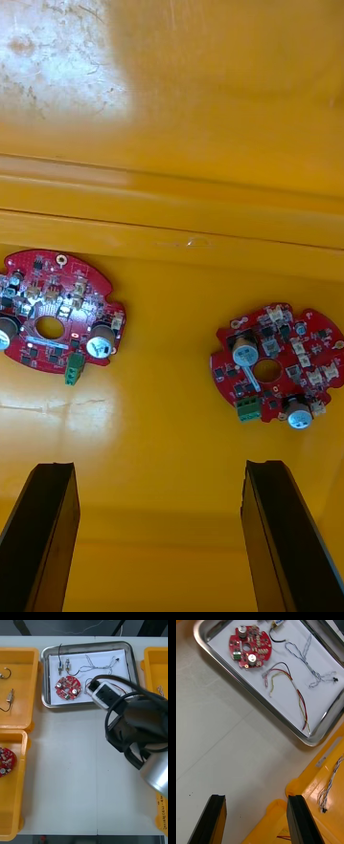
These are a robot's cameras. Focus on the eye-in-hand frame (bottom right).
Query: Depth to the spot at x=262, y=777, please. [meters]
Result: I'd say 0.292 meters.
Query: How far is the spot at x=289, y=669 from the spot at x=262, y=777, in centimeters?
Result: approx 25.3 centimeters
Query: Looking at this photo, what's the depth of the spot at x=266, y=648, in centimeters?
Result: About 29.0 centimeters.
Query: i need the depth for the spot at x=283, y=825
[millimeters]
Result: Around 234 millimeters.
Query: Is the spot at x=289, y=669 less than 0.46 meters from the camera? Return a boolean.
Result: true
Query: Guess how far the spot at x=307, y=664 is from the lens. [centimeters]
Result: 33.6 centimeters or so.
